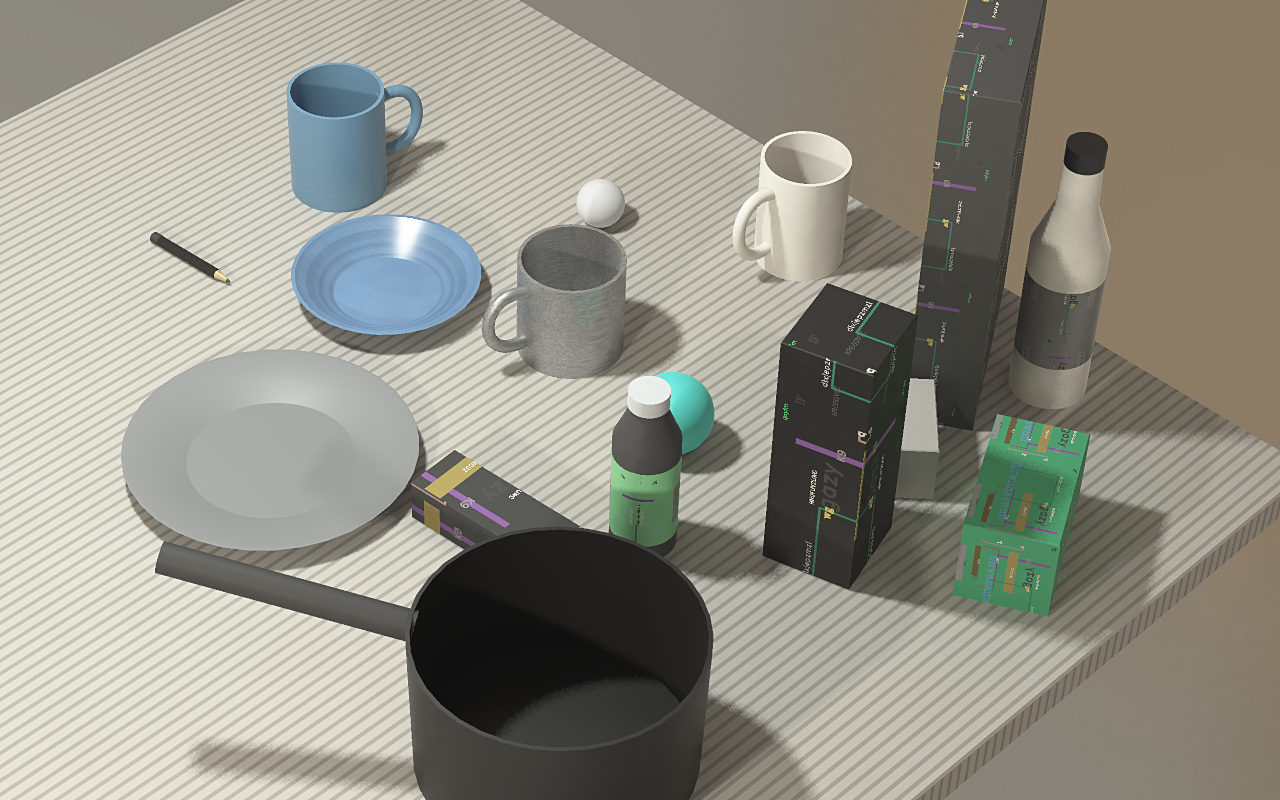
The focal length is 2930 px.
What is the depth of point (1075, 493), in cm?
209.5
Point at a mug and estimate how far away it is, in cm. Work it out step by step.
Pixel: (798, 207)
Endpoints: (784, 278), (799, 131)
Span in the image = sqrt((799 - 784)^2 + (278 - 131)^2) = 148 px
Real span: about 11.8 cm
Distance = focal length * real span / span in the image = 2930 * 11.8 / 148 = 233.6 cm
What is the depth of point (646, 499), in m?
2.074
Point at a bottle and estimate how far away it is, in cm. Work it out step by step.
Pixel: (646, 468)
Endpoints: (611, 463), (680, 467)
Span in the image = sqrt((680 - 611)^2 + (467 - 463)^2) = 69 px
Real span: about 4.9 cm
Distance = focal length * real span / span in the image = 2930 * 4.9 / 69 = 208.1 cm
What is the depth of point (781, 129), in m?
4.026
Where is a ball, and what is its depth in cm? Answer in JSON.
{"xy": [600, 203], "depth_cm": 237.3}
